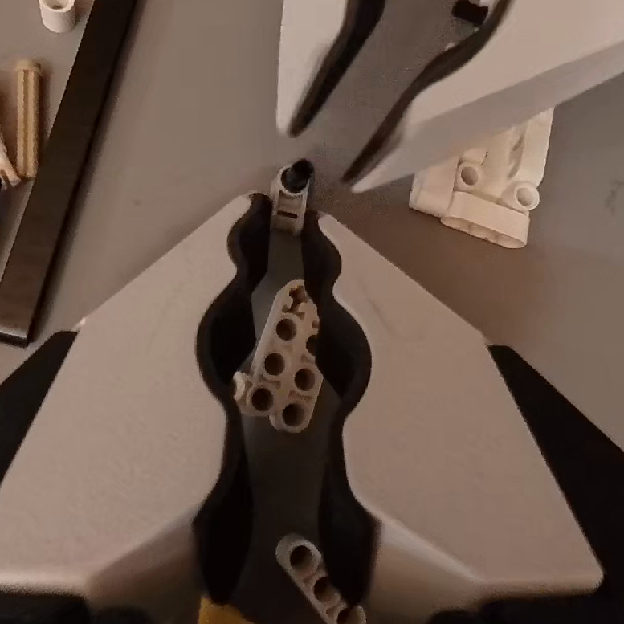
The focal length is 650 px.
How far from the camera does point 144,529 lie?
69 millimetres

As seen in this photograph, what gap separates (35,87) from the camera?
13.4cm

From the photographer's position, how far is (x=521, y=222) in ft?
0.540

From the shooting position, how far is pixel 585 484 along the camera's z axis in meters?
0.076

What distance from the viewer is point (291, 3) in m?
0.100

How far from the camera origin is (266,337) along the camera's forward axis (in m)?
0.141

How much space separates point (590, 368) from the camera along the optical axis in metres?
0.173

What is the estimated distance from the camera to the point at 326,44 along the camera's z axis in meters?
0.099
